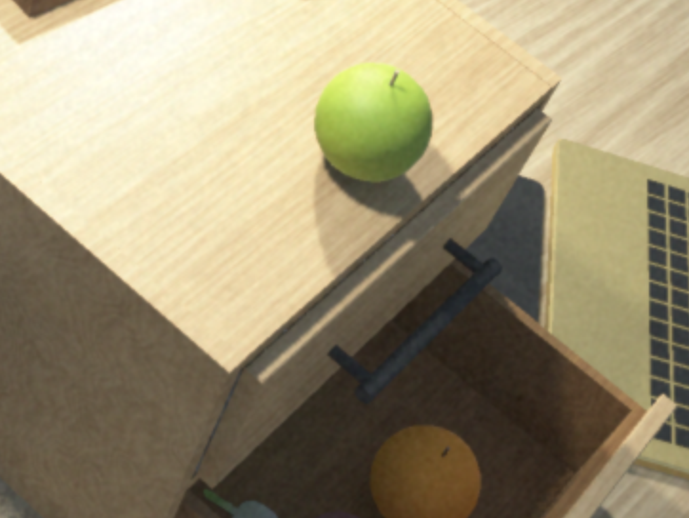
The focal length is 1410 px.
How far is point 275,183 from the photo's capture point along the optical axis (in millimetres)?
744

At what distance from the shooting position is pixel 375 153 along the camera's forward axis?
0.73 m

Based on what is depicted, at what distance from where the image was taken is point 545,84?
857 millimetres

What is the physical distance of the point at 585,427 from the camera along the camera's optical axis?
38.32 inches

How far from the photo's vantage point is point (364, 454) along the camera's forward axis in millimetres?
961

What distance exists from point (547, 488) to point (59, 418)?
0.37 m

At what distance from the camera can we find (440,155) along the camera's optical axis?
79.4 cm

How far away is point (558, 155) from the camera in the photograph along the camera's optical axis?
3.947ft

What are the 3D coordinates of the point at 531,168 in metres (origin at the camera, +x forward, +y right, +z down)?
(1.201, 0.158, -0.076)

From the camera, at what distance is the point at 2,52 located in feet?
2.44

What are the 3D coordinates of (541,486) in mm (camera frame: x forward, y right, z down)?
(989, 137, 158)

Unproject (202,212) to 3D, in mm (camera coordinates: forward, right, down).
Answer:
(718, -72, -24)

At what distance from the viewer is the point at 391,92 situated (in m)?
0.73
